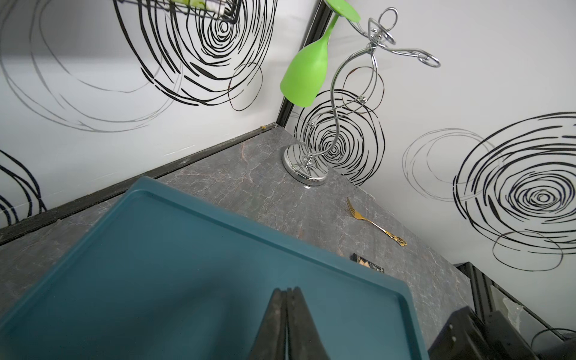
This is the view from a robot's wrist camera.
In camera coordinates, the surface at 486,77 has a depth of 44 cm.
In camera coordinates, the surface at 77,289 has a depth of 10 cm.
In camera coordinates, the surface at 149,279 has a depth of 11 cm.
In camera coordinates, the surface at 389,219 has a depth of 59 cm.
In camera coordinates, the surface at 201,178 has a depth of 43 cm.
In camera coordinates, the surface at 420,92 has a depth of 51 cm.
